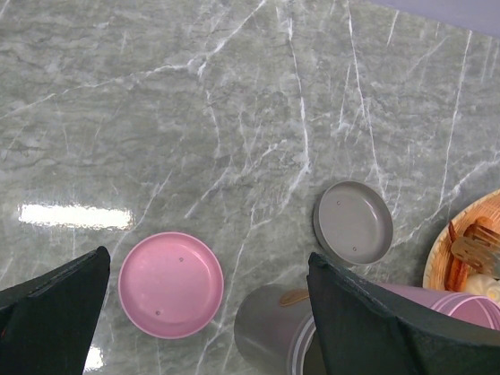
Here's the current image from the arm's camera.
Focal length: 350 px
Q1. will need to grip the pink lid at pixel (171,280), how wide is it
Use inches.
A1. 4.4in

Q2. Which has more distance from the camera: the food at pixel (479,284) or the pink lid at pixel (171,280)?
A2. the food

